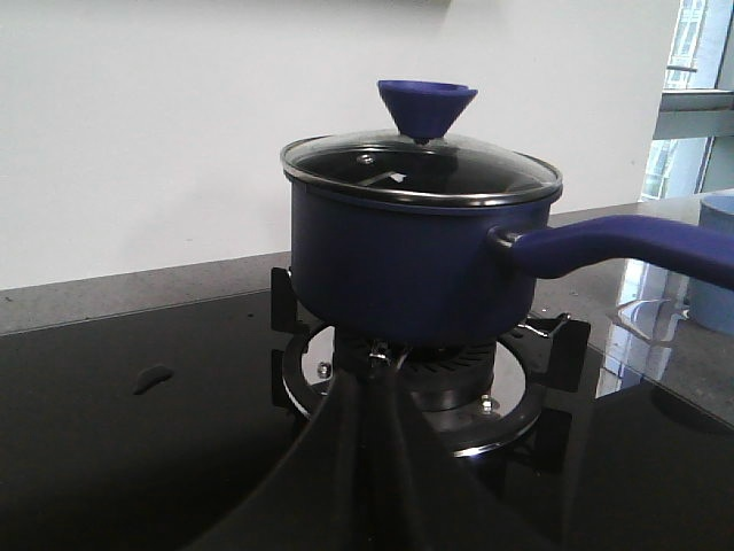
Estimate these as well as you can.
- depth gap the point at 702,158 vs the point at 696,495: 135 centimetres.
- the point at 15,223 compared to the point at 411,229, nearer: The point at 411,229.
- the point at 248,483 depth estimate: 30 centimetres.
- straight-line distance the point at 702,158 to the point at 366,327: 170 centimetres.
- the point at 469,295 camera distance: 29 centimetres.
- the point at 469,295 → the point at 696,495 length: 17 centimetres.
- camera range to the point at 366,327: 30 centimetres.
